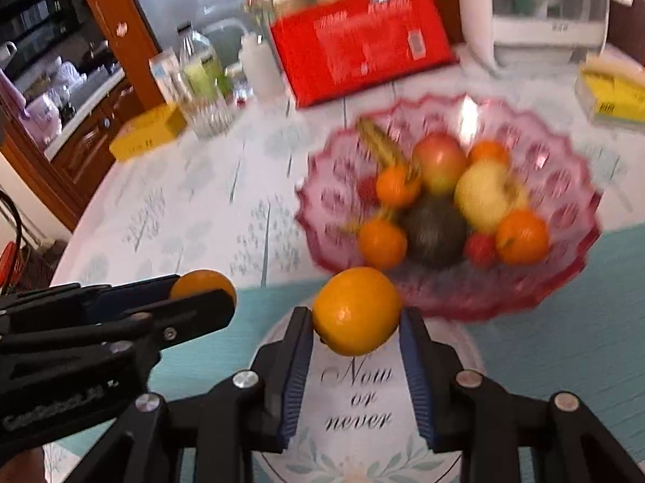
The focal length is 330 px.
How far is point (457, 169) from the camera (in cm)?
30.1
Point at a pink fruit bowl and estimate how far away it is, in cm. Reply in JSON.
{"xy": [464, 292], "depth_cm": 23.9}
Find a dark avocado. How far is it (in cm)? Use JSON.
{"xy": [434, 226], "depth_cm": 26.5}
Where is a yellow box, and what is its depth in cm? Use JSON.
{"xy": [159, 125], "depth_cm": 55.5}
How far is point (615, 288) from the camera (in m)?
0.241
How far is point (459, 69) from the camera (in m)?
0.522
